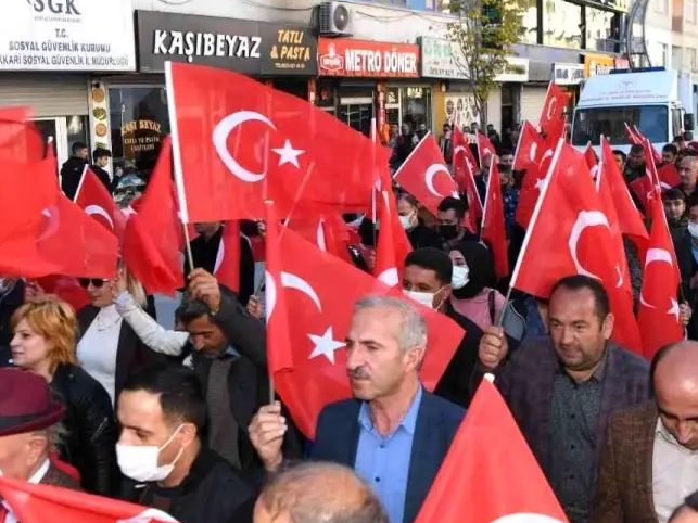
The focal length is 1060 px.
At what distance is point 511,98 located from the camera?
113 feet

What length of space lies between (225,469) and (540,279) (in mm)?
2570

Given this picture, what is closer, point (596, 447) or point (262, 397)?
point (596, 447)

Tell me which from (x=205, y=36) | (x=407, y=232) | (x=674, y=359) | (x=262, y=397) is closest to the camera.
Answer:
(x=674, y=359)

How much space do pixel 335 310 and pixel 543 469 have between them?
3.64ft

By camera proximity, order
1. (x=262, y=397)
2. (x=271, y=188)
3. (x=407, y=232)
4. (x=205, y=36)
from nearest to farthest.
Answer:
1. (x=262, y=397)
2. (x=271, y=188)
3. (x=407, y=232)
4. (x=205, y=36)

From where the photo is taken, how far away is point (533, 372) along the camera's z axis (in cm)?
417

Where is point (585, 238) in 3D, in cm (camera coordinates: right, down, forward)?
(124, -12, 556)

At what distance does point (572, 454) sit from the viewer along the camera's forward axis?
4.00m

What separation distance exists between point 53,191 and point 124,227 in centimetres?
201

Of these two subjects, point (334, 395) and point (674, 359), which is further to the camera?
point (334, 395)

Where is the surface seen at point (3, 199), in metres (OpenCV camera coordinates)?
(-1.47, -0.27, 4.55)

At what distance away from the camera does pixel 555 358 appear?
164 inches

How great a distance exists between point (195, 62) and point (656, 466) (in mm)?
16889

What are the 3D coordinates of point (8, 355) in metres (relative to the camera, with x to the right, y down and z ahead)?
(-1.62, 0.45, 5.12)

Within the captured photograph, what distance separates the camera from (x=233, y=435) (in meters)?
4.66

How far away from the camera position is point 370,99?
2702cm

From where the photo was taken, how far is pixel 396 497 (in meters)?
3.51

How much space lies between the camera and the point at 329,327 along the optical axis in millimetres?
4555

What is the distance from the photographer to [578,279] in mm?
4191

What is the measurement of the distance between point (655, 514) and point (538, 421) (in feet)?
2.56

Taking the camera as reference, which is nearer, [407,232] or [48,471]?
[48,471]

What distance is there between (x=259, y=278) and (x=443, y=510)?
7.37 metres
